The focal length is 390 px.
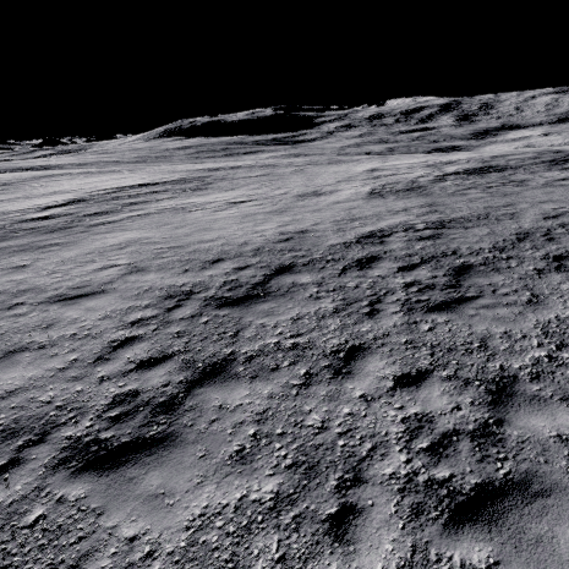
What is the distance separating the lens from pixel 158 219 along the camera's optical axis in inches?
667

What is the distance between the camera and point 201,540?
3.57m

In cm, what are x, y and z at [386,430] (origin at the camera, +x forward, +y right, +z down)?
(453, 123, 176)

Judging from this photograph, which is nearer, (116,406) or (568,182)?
(116,406)

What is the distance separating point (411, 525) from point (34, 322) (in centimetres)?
827

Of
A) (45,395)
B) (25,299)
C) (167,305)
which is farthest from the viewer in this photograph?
(25,299)

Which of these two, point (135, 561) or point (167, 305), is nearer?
point (135, 561)

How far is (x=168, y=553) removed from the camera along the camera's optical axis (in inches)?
138

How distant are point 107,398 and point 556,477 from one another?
18.8ft

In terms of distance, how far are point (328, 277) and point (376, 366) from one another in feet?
11.7

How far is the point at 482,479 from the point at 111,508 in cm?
386

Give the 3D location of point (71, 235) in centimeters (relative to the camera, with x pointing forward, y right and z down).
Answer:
(1566, -813, -181)

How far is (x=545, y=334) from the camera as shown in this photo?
5.94 meters

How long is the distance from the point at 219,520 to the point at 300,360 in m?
2.73

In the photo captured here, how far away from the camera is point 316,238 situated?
11.8 m

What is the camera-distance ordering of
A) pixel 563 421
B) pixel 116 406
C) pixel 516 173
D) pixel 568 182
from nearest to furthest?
1. pixel 563 421
2. pixel 116 406
3. pixel 568 182
4. pixel 516 173

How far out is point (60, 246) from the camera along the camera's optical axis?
46.2ft

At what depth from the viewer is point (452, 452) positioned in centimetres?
412

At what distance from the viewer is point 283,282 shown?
8980mm

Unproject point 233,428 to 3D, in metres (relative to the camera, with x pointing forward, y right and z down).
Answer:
(4.86, -0.64, 1.84)

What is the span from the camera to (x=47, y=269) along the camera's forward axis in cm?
1177

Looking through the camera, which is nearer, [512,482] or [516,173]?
[512,482]

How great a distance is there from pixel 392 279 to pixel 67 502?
679 cm
